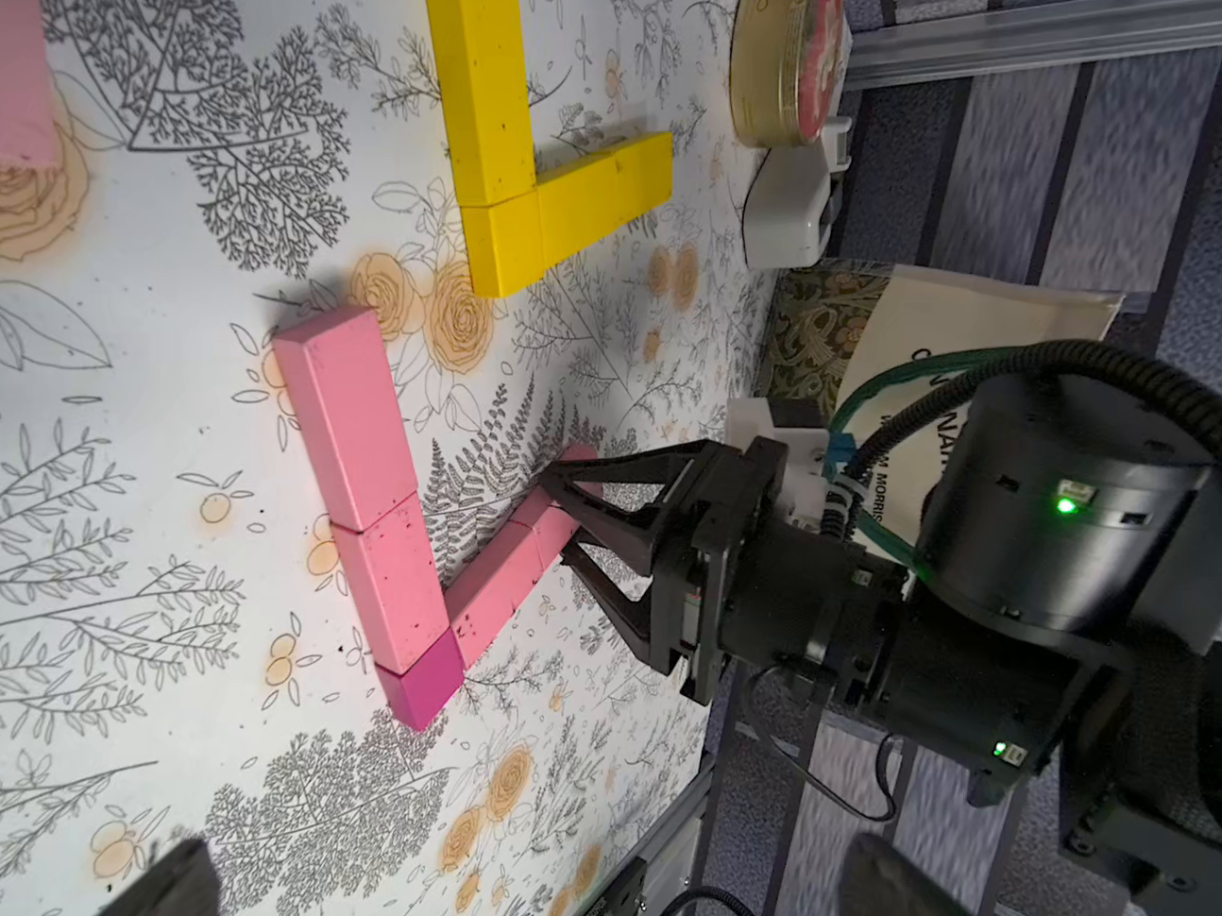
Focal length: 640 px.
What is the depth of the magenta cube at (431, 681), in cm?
24.8
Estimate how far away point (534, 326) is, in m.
0.28
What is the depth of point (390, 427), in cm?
20.5
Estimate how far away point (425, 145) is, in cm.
21.1
